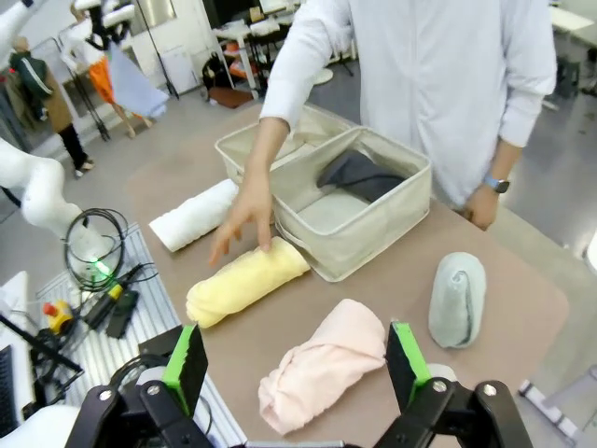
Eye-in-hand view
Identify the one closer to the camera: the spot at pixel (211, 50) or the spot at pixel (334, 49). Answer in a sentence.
Between the spot at pixel (211, 50) and the spot at pixel (334, 49), the one closer to the camera is the spot at pixel (334, 49).

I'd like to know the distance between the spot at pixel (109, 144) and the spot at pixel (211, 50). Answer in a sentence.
From the spot at pixel (109, 144) to the spot at pixel (211, 50) it is 182.4 centimeters.

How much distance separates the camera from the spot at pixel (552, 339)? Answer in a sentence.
The camera sees the spot at pixel (552, 339) at a depth of 45.3 centimeters.

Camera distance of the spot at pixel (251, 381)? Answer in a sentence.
The z-distance from the camera to the spot at pixel (251, 381) is 53.1 centimeters.

